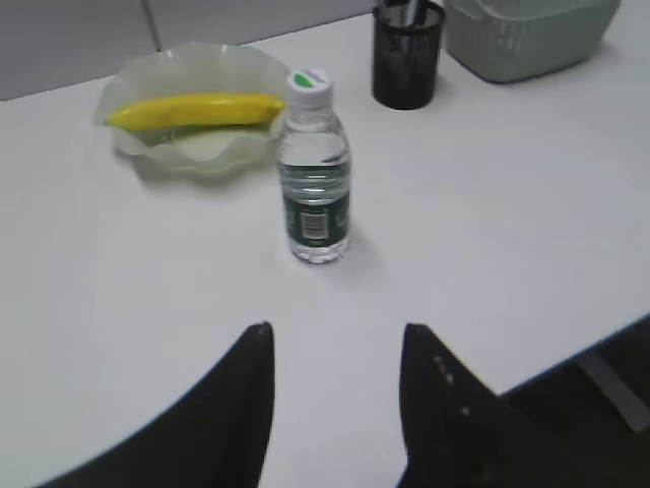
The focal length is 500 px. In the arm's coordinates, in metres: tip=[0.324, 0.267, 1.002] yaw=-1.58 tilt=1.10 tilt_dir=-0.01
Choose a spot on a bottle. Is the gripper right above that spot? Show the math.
Bottle: at (316, 183)
Spot straight below the gripper: below the picture
Gap right in the picture ≈ -0.010 m
Gap up in the picture ≈ 0.220 m
Picture right, in the arm's axes = (cos(yaw), sin(yaw)) = (cos(-1.58), sin(-1.58)) = (-0.009, -1.000)
Picture up, in the arm's axes = (-sin(yaw), cos(yaw)) = (1.000, -0.009)
Move = gap right * picture right + gap up * picture up = -0.010 * (-0.009, -1.000) + 0.220 * (1.000, -0.009) = (0.220, 0.008) m
Goal = tip + move = (0.324, 0.267) + (0.220, 0.008) = (0.544, 0.275) m
Length of the move = sqrt(0.220^2 + 0.008^2) = 0.220 m
Lined up (within 0.02 m)? 0.220 >= 0.02, so no
